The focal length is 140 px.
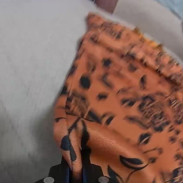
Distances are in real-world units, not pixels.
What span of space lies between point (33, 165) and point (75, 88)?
0.115 metres

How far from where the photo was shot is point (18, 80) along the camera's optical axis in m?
0.161

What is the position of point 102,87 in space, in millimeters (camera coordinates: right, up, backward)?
(18, 6, -211)

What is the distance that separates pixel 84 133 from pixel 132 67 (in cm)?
21.2

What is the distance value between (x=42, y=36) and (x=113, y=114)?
199 millimetres

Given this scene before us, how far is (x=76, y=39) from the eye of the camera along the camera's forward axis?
279 millimetres

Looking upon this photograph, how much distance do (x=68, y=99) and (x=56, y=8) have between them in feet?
1.200

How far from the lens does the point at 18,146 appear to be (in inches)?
4.58

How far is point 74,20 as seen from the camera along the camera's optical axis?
1.144 ft

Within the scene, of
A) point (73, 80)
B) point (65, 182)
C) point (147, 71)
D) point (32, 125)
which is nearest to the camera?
point (65, 182)

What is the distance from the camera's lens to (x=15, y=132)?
0.404ft

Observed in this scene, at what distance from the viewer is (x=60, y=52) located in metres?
0.229

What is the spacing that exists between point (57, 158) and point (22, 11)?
1.261ft

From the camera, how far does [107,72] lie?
0.774 ft

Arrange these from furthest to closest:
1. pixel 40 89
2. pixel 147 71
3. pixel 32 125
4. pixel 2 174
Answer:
1. pixel 147 71
2. pixel 40 89
3. pixel 32 125
4. pixel 2 174

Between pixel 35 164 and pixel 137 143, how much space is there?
13.7 cm

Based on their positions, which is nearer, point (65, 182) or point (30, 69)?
point (65, 182)

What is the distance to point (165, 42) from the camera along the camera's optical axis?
655 millimetres

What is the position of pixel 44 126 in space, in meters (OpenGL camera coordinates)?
(-0.052, -0.039, -0.141)

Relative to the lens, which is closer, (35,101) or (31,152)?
(31,152)

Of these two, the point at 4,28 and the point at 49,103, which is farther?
the point at 4,28

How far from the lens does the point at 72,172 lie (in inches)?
3.21

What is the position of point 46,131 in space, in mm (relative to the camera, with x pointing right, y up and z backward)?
(-49, -44, -138)
